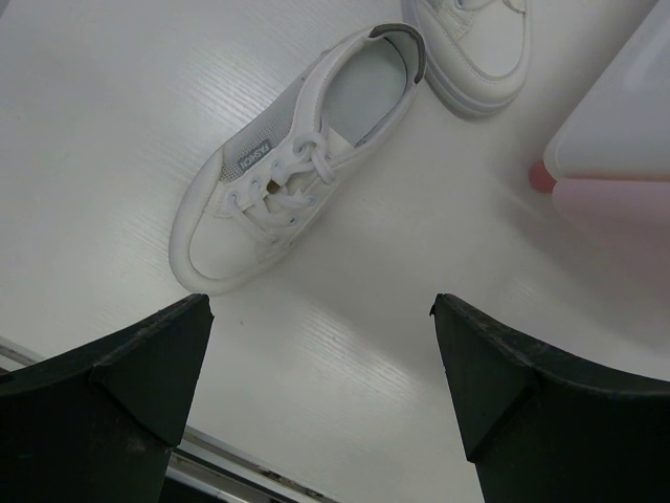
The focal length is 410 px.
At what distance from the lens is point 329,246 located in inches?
13.66

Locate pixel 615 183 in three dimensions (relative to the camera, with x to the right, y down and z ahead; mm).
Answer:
(154, -41, 225)

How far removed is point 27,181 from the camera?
30.4cm

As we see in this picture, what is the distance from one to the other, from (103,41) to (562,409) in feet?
1.17

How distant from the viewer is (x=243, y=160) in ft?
0.92

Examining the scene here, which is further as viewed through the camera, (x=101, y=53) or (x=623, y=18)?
(x=623, y=18)

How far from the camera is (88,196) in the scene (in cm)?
31.2

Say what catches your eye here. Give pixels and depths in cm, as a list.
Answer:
- table (106,126): 30.4 cm

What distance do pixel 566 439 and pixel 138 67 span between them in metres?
0.34

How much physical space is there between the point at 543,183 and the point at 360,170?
0.521 ft

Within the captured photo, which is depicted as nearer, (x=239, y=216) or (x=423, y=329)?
(x=239, y=216)

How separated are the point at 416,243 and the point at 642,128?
180 mm

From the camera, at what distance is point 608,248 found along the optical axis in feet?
0.86

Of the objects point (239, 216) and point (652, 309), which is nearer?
point (239, 216)

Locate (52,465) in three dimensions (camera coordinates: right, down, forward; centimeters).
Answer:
(-4.8, 3.5, 6.9)

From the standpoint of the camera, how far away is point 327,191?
26.2 centimetres

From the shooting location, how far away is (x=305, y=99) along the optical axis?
260mm

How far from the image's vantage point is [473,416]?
0.11 metres
